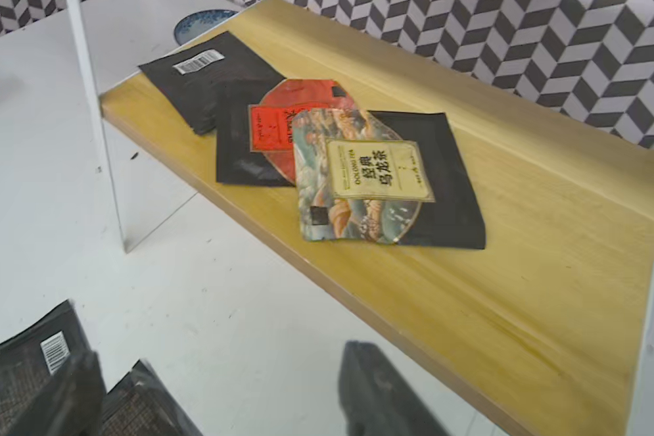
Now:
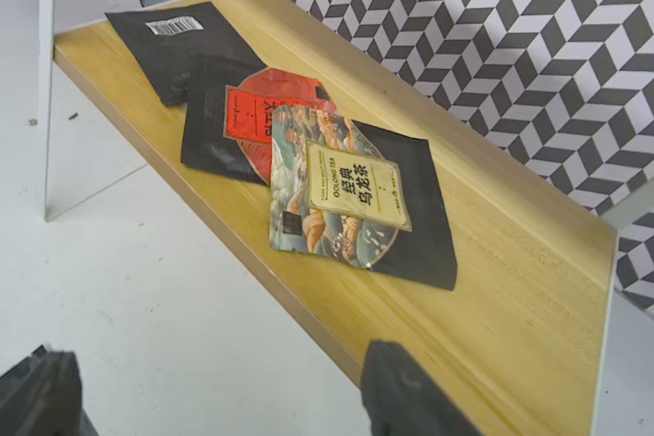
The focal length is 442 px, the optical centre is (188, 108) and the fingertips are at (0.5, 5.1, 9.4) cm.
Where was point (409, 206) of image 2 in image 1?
[430, 178]
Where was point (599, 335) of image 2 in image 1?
[649, 267]
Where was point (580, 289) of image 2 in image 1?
[627, 225]
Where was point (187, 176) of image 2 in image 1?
[225, 192]
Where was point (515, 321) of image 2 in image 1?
[553, 267]
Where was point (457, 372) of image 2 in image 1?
[493, 324]
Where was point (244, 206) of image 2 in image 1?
[276, 208]
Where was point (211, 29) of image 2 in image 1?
[231, 56]
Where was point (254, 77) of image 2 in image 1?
[273, 91]
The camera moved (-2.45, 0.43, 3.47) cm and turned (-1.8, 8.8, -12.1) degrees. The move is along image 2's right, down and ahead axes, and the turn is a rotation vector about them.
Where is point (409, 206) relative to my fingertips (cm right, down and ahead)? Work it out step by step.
Match in image 1: (430, 178)
Lens distortion: small
Corrected for the turn = (430, 178) rotated by (1.8, -8.8, 12.1) degrees = (331, 199)
Shift in x = 331 − 409 = -78 px
Pixels from centre = 331 − 188 = 143 px
Depth = (focal length × move right − pixels from centre × move ahead) ÷ shift = (442 × (-2.45) − 143 × 3.47) ÷ (-78) = (-1082.9 − 496.21) ÷ (-78) = -1579.11 ÷ (-78) = 20.2 cm
Right of the camera ≈ 10.1 cm
Down from the camera ≈ 4.1 cm
From the fingertips = (right, down, depth) − fingertips = (10.1, 4.1, 20.2) − (0.5, 5.1, 9.4) = (9.6, -1.0, 10.8) cm
Would closing now pinch that exact spot? no
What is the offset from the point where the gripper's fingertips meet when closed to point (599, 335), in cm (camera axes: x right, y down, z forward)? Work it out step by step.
Match in image 1: (649, 267)
Lens distortion: small
Corrected for the turn = (649, 267) rotated by (1.8, -8.8, 12.1) degrees = (488, 307)
Shift in x = 488 − 599 = -111 px
Pixels from centre = 488 − 188 = 300 px
Depth = (focal length × move right − pixels from centre × move ahead) ÷ shift = (442 × (-2.45) − 300 × 3.47) ÷ (-111) = (-1082.9 − 1041) ÷ (-111) = -2123.9 ÷ (-111) = 19.1 cm
Right of the camera ≈ 17.8 cm
Down from the camera ≈ 9.2 cm
From the fingertips = (right, down, depth) − fingertips = (17.8, 9.2, 19.1) − (0.5, 5.1, 9.4) = (17.3, 4.1, 9.7) cm
Would closing now pinch that exact spot? no
